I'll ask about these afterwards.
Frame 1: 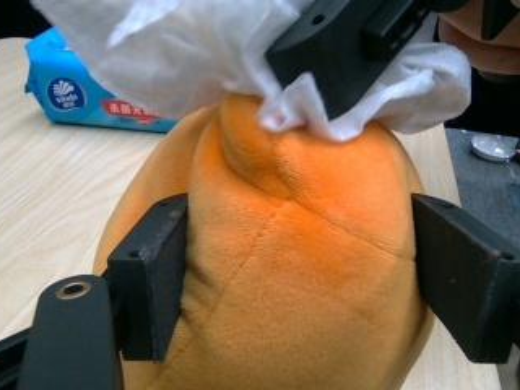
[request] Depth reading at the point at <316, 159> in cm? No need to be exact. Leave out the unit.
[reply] 7
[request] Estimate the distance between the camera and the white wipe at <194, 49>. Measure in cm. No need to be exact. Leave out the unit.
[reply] 7
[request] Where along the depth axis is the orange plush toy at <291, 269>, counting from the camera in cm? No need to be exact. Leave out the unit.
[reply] 7
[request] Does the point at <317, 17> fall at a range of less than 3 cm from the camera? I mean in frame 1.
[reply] no
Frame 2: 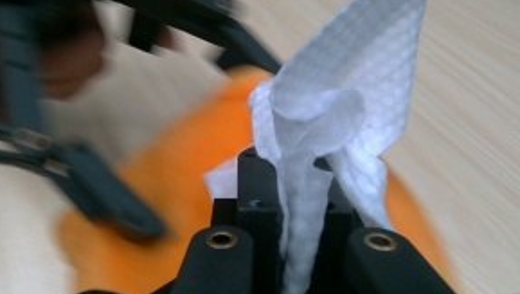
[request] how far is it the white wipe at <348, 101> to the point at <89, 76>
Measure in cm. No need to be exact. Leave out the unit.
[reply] 14
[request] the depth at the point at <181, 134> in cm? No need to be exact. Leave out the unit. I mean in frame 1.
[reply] 9
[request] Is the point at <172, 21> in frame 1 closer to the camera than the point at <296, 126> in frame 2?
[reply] yes
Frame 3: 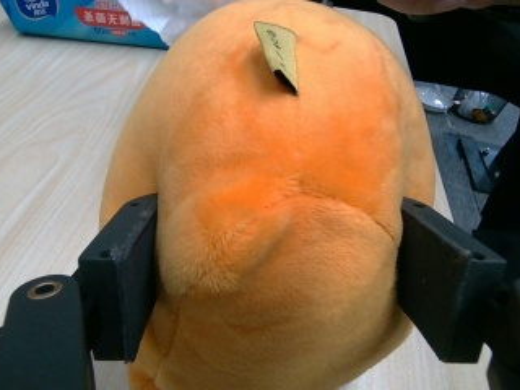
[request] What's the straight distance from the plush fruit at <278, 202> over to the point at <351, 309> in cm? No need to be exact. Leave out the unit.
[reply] 3
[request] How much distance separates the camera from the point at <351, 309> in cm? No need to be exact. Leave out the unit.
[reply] 7
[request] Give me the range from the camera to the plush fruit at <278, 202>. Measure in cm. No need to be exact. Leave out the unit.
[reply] 7
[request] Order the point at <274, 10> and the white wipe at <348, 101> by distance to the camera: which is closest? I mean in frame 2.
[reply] white wipe at <348, 101>
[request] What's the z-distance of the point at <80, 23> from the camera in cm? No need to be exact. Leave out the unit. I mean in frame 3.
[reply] 29
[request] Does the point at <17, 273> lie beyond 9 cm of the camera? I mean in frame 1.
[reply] yes
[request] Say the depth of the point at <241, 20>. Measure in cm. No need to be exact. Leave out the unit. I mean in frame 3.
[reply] 9
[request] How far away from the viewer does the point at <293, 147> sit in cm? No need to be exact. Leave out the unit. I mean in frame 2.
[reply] 9
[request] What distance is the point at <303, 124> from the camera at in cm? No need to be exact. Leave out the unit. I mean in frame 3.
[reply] 7
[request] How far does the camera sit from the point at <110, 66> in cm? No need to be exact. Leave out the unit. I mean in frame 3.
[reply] 28
